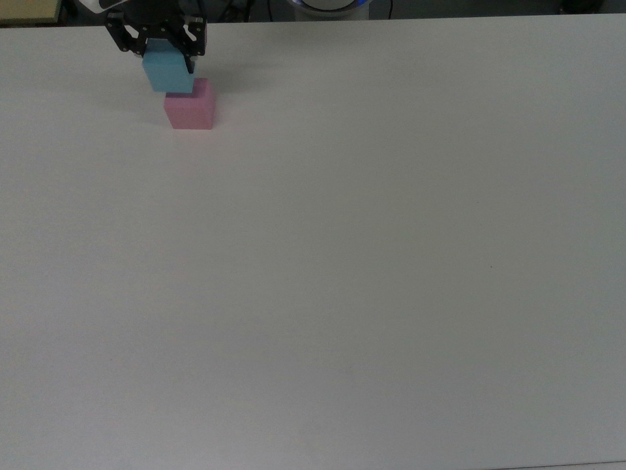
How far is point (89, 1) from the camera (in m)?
0.699
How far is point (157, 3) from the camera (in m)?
0.763
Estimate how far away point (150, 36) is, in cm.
84.2
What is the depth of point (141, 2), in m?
0.754
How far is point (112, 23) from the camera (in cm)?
81.8
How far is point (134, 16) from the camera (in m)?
0.776
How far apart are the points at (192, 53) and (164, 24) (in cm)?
6.7
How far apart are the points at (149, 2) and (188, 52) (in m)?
0.118
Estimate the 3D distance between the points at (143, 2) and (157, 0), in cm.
1.8
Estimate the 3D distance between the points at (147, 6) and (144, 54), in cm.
13.1
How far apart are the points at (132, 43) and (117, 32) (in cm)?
3.3
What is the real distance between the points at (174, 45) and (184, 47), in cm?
1.7
